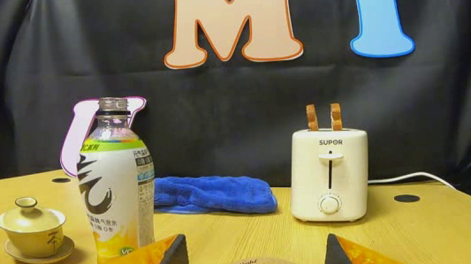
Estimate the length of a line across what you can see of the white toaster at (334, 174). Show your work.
Real size: about 12.0 cm
Opposite edges: (292, 174), (367, 174)
Size in the image = 367 - 292 = 75 px
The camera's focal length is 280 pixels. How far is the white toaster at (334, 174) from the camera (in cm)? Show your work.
Distance from the camera = focal length * real size / size in the image = 280 * 12.0 / 75 = 44.8 cm
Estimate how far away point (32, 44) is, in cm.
83.6
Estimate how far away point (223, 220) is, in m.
0.466
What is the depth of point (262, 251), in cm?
33.8
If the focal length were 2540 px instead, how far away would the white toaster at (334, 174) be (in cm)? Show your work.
Distance from the camera = focal length * real size / size in the image = 2540 * 12.0 / 75 = 406.4 cm
